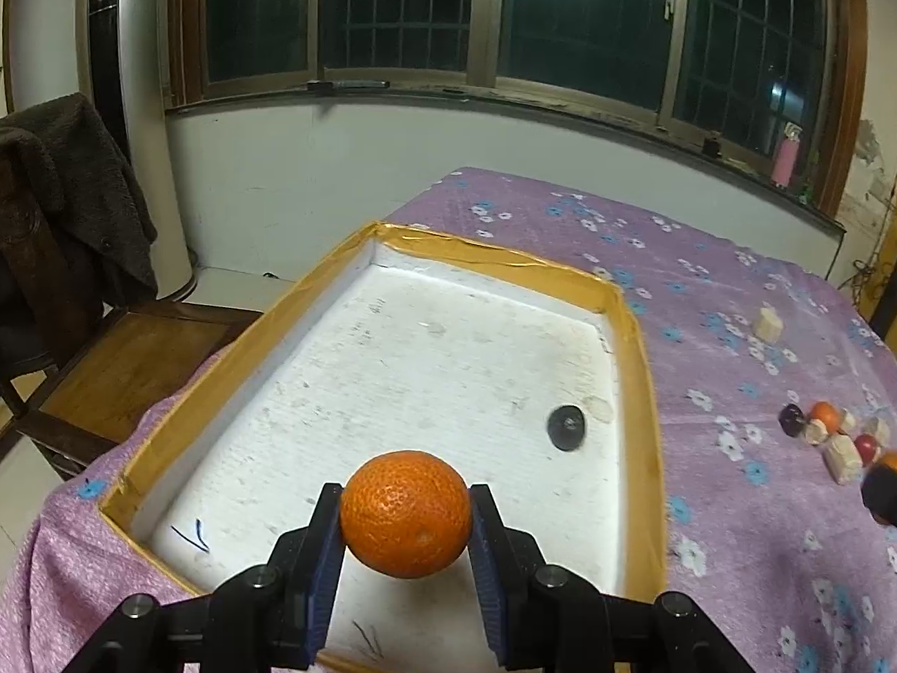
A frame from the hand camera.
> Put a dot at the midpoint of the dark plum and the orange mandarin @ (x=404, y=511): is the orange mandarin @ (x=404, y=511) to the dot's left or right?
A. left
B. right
A. left
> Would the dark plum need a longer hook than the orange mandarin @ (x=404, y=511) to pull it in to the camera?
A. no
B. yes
B. yes
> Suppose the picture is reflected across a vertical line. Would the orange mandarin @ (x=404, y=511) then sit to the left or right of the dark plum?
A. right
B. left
A. right
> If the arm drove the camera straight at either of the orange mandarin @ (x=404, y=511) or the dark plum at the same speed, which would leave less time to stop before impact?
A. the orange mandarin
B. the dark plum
A. the orange mandarin
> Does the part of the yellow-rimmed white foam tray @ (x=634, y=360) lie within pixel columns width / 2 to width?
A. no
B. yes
B. yes
